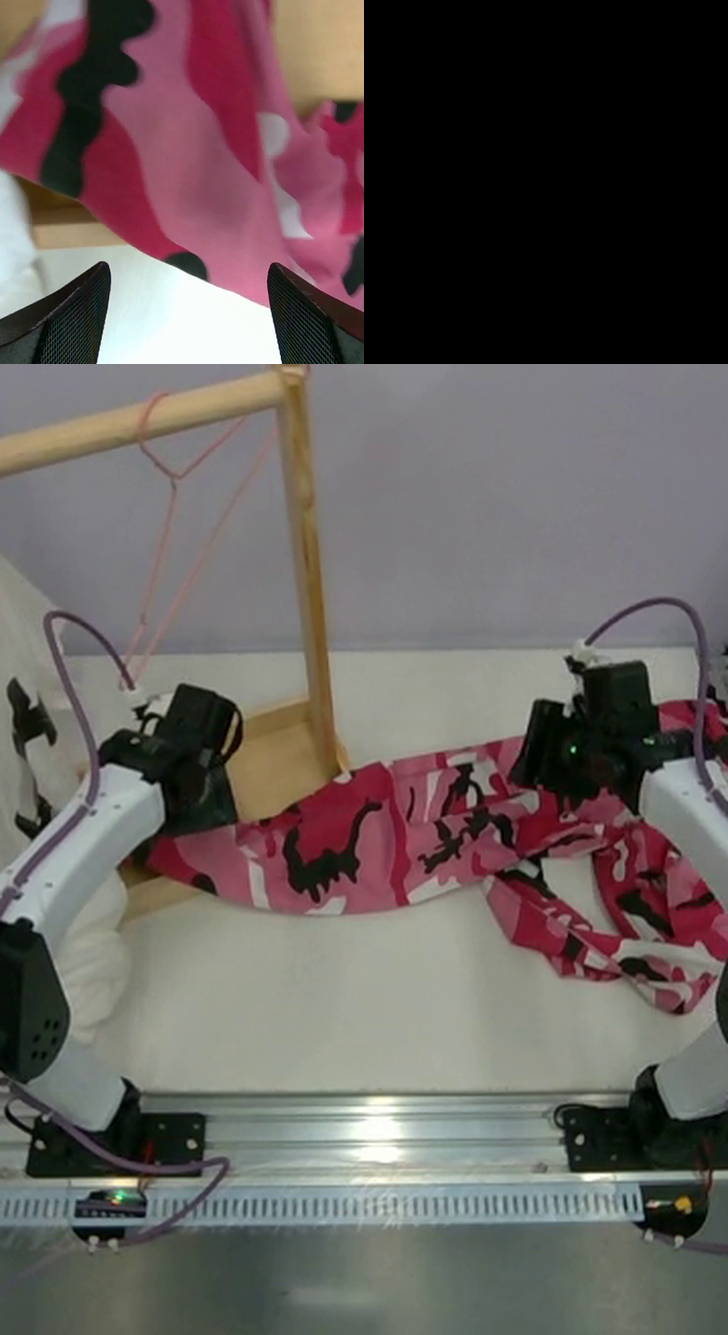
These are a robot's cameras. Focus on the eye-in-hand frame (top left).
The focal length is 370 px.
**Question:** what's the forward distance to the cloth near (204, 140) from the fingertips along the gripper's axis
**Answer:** 2 inches

